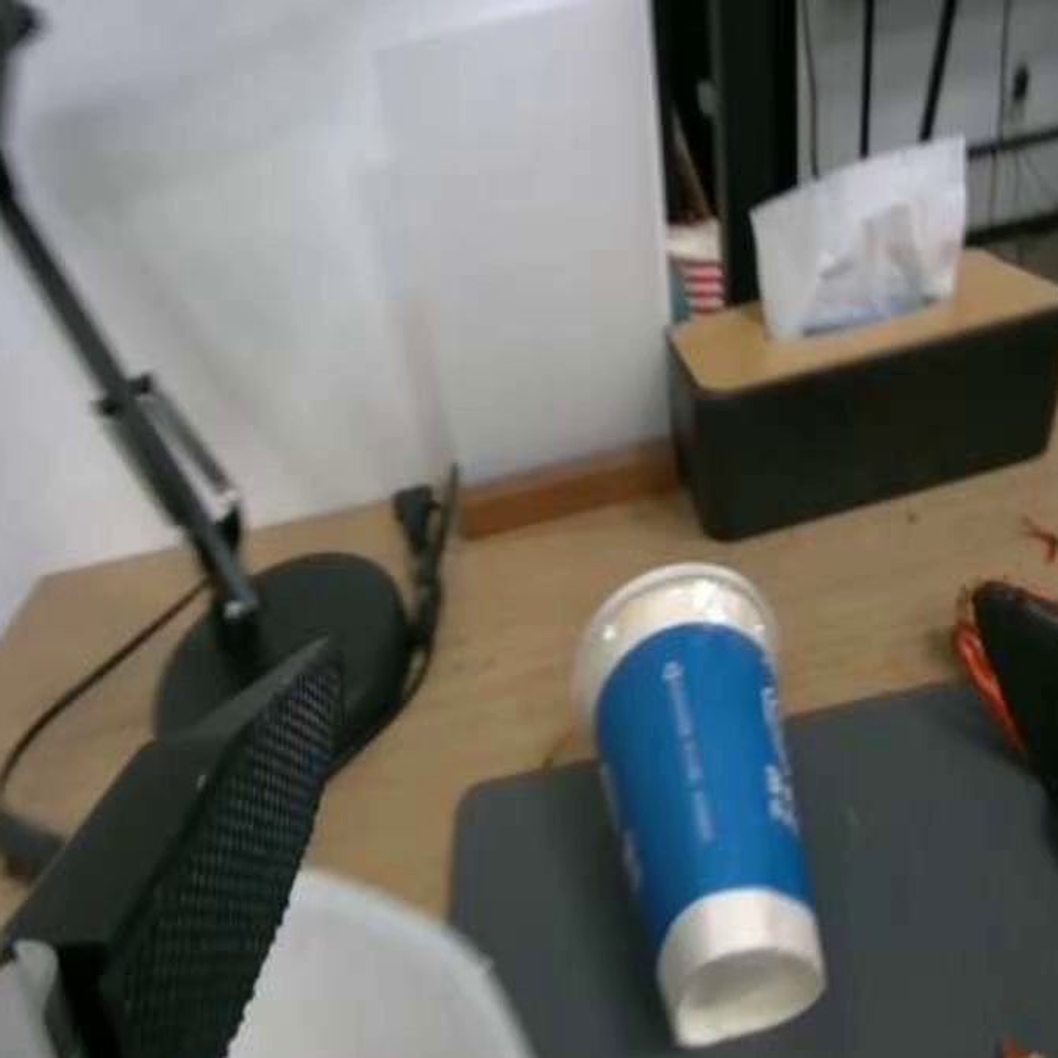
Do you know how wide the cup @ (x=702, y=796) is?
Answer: 6.8 centimeters
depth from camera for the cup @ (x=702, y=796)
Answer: 26.4 centimeters
